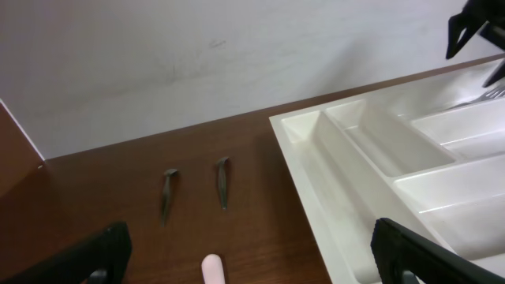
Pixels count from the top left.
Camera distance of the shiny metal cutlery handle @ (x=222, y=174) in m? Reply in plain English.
Approximately 0.43 metres.

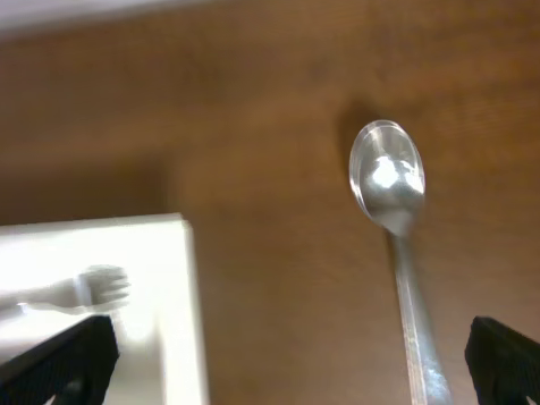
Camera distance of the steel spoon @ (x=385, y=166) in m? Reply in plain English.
Approximately 0.23 metres.

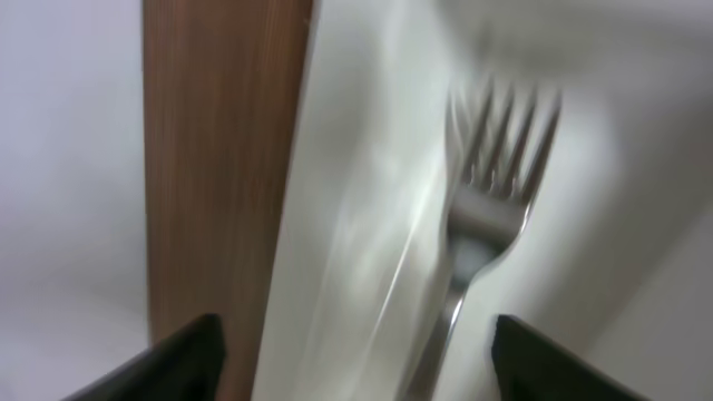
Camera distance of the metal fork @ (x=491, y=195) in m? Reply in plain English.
Approximately 0.13 metres.

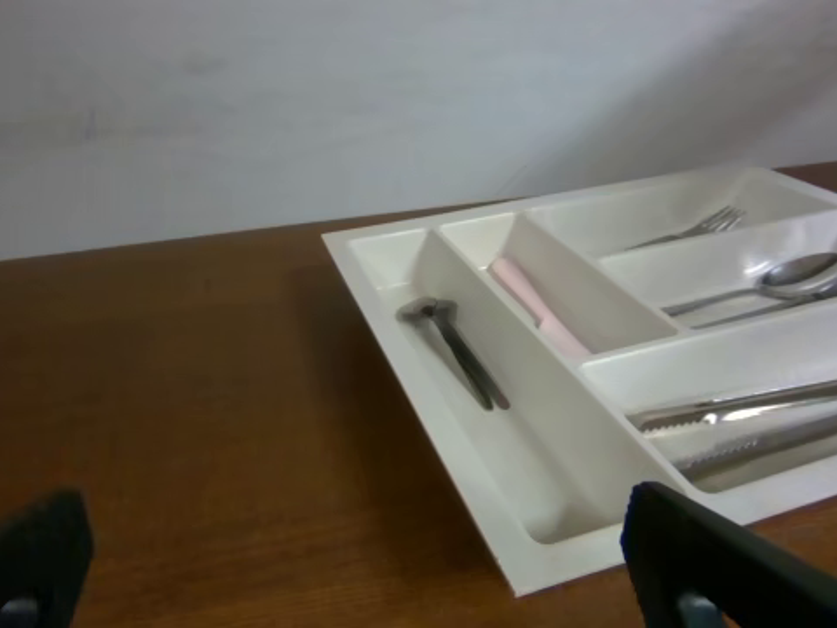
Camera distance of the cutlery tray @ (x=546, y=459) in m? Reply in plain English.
Approximately 0.32 metres.

